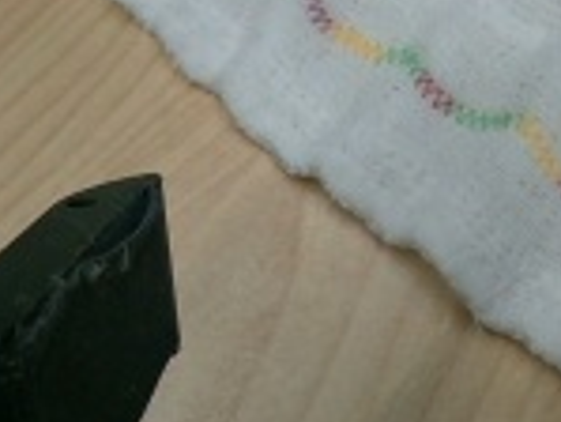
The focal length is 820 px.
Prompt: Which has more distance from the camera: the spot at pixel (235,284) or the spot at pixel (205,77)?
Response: the spot at pixel (205,77)

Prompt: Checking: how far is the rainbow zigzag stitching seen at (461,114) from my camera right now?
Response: ~156 millimetres

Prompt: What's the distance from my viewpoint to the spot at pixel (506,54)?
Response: ~161 millimetres

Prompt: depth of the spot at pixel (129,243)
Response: ~90 millimetres

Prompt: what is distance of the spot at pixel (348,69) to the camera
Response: ~166 millimetres

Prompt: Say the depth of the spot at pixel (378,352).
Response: ~138 millimetres

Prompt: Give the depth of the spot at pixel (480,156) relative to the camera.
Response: ~151 millimetres

